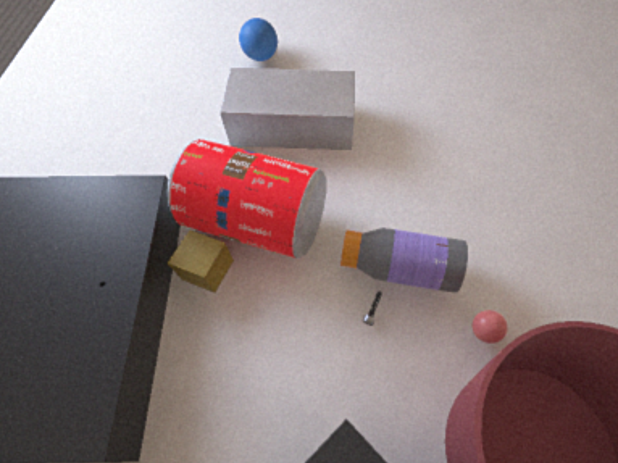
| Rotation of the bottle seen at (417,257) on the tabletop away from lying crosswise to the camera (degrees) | 12 degrees |
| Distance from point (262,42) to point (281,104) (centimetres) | 11.0 centimeters |
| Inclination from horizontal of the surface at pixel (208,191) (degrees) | 35 degrees |
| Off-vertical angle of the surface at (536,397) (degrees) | 90 degrees |
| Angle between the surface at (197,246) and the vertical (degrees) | 90 degrees |
